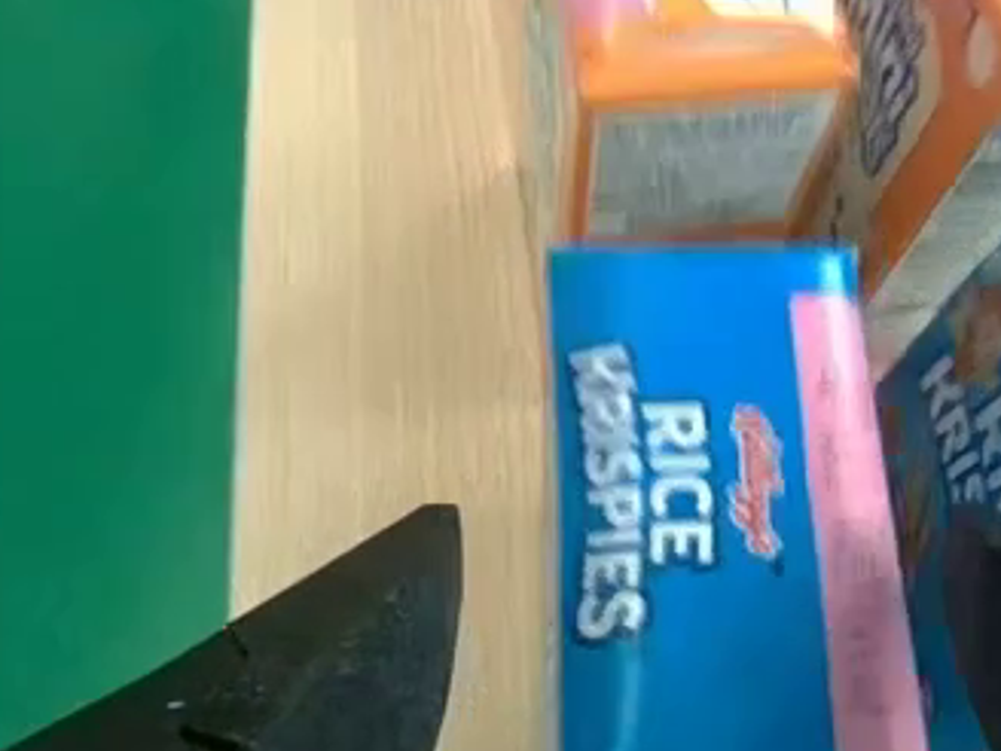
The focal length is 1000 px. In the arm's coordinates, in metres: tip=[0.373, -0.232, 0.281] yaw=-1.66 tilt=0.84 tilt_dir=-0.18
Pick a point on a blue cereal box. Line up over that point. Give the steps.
Blue cereal box: at (737, 667)
Spot straight below the gripper: (728, 558)
Offset right in the picture ≈ 0.000 m
Offset up in the picture ≈ -0.012 m
Picture right, in the arm's axes = (cos(yaw), sin(yaw)) = (cos(-1.66), sin(-1.66)) = (-0.089, -0.996)
Picture up, in the arm's axes = (-sin(yaw), cos(yaw)) = (0.996, -0.089)
Move = offset right · picture right + offset up · picture up = 0.000 · (-0.089, -0.996) + (-0.012) · (0.996, -0.089) = (-0.012, 0.001) m
Target = tip + move = (0.373, -0.232) + (-0.012, 0.001) = (0.361, -0.231) m
Length of the move = √((-0.012)² + 0.001²) = 0.012 m
Lined up before moving (within 0.02 m)? 0.012 < 0.02, so yes
